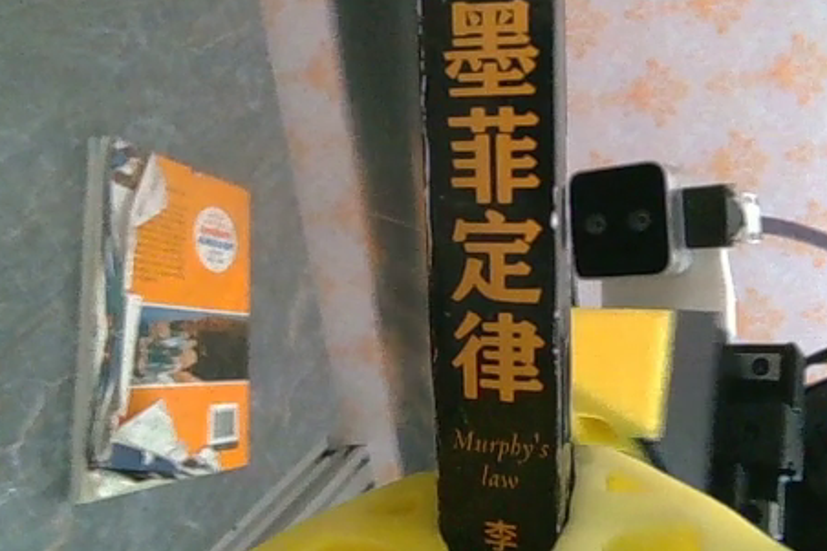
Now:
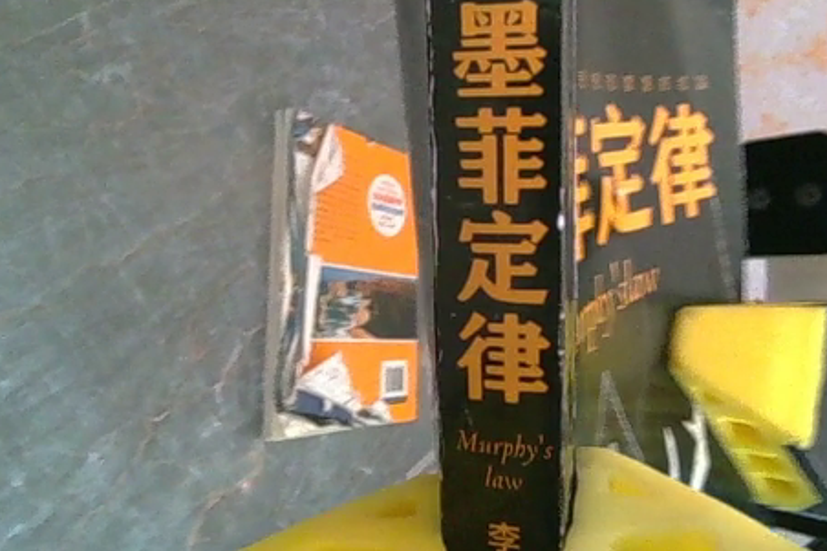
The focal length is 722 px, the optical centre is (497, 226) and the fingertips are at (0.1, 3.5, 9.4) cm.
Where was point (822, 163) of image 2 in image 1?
[652, 192]
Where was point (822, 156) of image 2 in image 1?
[652, 185]
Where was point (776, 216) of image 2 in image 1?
[608, 240]
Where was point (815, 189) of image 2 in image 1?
[645, 215]
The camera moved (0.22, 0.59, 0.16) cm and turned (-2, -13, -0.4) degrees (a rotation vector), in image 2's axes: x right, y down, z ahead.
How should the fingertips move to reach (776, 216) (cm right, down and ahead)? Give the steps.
In image 1: (608, 240)
Lens distortion: small
Without the rotation = (608, 240) rotated by (2, 13, 0.4) degrees = (785, 216)
Parallax in x = 785 − 776 = 9 px, too small to triangulate
Estimated depth ≈ 24.0 cm
Right of the camera = (x − centre x) × depth ÷ focal length = (776 − 497) × 24.0 ÷ 722 = 9.3 cm
Down from the camera = (y − centre y) × depth ÷ focal length = (216 − 226) × 24.0 ÷ 722 = -0.3 cm
From the fingertips = (right, down, depth) − fingertips = (9.3, -0.3, 24.0) − (0.1, 3.5, 9.4) = (9.2, -3.8, 14.6) cm
Between the fingers? no
